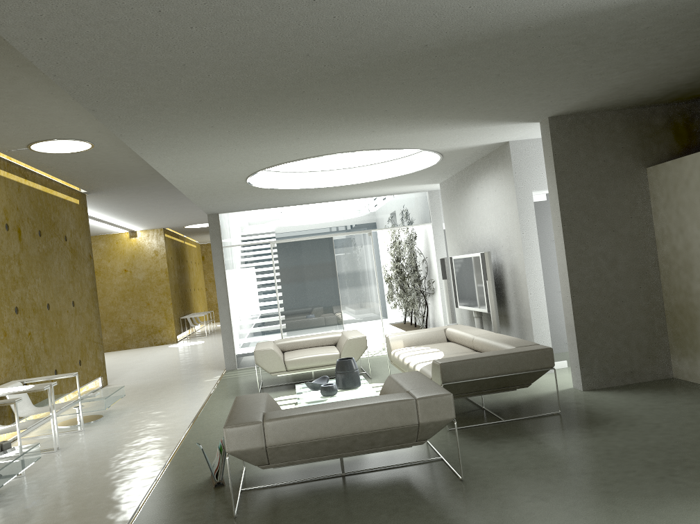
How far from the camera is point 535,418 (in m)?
5.21

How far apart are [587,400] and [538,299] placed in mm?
1673

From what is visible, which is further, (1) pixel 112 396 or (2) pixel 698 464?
(1) pixel 112 396

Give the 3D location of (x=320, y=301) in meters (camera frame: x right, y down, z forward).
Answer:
(-0.52, 0.69, 10.71)

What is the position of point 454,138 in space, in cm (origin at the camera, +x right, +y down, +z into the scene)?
(110, -131, 651)

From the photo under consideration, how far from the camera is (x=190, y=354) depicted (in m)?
13.9

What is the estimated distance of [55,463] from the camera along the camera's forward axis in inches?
224

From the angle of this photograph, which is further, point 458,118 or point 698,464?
point 458,118

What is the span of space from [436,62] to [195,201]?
562 cm

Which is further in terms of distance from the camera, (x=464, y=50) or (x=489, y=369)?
(x=489, y=369)

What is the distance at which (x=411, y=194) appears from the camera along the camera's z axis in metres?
11.0

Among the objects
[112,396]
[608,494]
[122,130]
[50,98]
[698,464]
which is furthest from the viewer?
[112,396]

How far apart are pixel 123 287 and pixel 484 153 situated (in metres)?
12.7

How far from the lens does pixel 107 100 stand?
154 inches

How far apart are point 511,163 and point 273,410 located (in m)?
4.20

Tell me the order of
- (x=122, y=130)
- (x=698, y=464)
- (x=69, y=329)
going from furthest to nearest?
(x=69, y=329) > (x=122, y=130) > (x=698, y=464)

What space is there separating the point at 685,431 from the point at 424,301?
7645 millimetres

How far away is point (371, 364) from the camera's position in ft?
30.5

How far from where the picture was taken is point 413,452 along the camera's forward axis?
4689mm

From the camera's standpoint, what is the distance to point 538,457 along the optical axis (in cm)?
424

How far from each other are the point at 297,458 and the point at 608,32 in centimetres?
331

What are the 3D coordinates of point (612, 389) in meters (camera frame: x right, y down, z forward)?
(2.52, 1.23, 5.90)

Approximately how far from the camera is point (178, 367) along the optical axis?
1175 centimetres
